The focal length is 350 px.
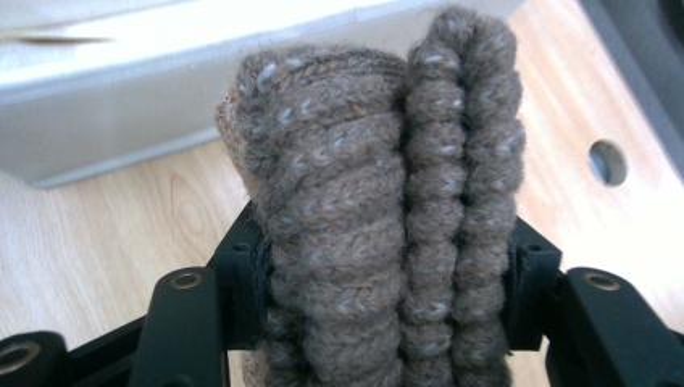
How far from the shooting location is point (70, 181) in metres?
0.223

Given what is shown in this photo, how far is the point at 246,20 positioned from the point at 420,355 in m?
0.274

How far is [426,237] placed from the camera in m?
0.070

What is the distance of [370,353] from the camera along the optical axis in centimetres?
6.7

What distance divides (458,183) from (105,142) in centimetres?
21.2

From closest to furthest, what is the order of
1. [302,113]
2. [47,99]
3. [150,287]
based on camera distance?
[302,113] < [47,99] < [150,287]

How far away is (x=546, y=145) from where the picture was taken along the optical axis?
0.339m

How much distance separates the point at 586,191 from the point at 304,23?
1.041 feet

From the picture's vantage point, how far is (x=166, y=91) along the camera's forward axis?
0.182 m

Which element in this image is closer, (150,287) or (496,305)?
(496,305)

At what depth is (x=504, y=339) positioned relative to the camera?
74 mm

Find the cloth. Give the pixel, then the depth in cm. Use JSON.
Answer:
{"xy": [379, 212], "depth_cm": 6.8}

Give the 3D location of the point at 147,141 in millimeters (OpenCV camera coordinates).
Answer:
(-125, -33, 224)

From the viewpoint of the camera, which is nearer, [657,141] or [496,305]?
[496,305]

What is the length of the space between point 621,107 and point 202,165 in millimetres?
433

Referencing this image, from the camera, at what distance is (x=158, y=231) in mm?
232

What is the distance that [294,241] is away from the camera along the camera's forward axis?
7.1 cm

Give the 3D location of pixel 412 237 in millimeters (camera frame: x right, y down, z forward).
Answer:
(14, 9, 71)
